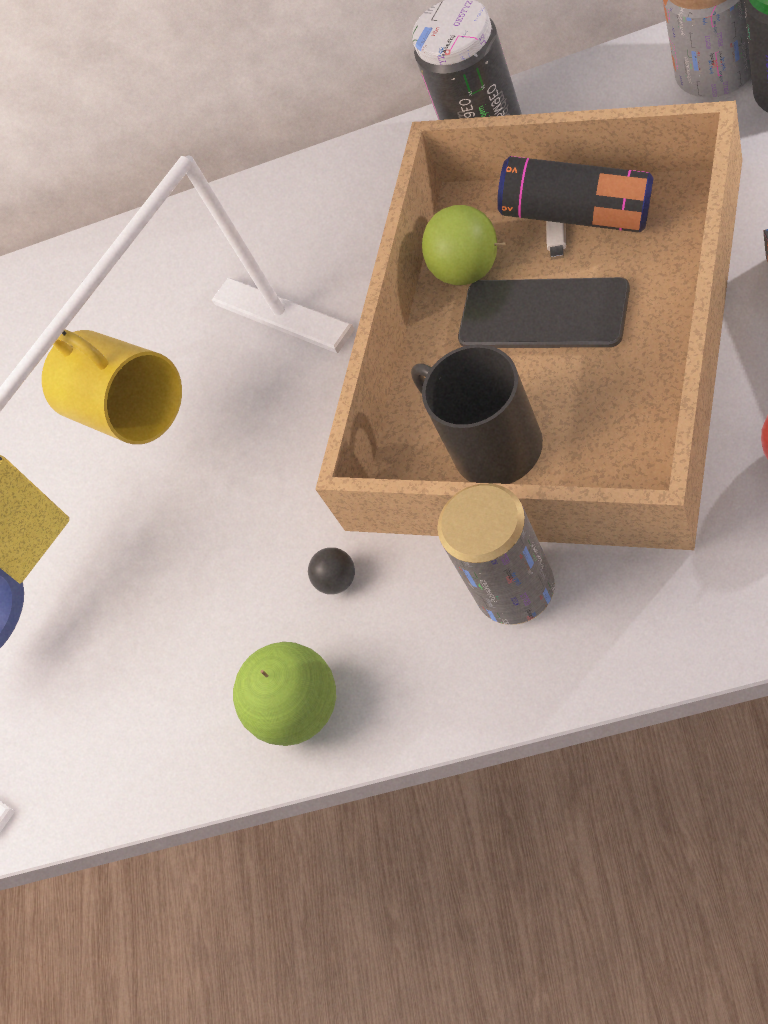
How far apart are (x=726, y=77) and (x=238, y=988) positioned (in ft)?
4.096

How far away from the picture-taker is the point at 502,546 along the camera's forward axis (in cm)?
96.1

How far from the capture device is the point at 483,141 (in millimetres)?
1248

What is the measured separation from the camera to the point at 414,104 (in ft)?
4.728

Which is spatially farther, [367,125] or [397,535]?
[367,125]

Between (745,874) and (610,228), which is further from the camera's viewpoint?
(745,874)

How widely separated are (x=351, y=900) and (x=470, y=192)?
0.943 meters

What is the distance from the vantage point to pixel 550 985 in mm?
1613

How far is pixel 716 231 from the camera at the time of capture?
43.03 inches

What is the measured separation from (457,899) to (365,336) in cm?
85.4

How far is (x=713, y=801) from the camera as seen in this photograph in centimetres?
165.8

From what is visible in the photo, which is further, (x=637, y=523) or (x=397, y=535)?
(x=397, y=535)

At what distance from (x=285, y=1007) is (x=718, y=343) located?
105.2cm

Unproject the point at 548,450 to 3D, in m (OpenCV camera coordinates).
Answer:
(0.140, -0.052, 1.127)

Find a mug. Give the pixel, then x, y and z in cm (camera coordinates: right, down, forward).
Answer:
(473, 399), at (7.7, -9.7, 114.2)

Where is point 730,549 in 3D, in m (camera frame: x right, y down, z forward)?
(0.271, 0.029, 1.037)

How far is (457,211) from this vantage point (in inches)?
46.96

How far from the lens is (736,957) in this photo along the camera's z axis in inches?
61.57

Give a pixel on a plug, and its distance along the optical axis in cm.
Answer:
(556, 239), 122.2 cm
